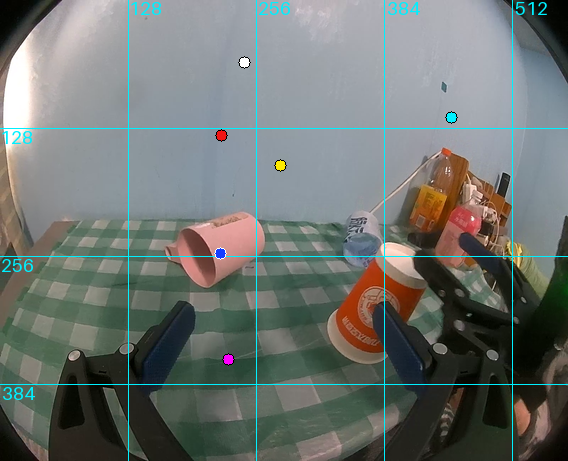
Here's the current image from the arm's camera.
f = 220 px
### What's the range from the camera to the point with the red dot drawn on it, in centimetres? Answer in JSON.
{"answer_cm": 32.9}

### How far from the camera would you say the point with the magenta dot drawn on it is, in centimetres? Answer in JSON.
{"answer_cm": 17.1}

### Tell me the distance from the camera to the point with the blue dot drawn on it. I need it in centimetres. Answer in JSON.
{"answer_cm": 22.1}

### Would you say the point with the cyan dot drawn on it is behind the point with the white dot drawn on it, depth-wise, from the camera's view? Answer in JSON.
{"answer": true}

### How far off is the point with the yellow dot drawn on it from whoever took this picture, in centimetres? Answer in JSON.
{"answer_cm": 39.3}

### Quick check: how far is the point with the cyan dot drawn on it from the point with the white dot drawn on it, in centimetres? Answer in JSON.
{"answer_cm": 62.6}

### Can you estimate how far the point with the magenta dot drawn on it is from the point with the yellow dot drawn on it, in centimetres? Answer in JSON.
{"answer_cm": 33.4}

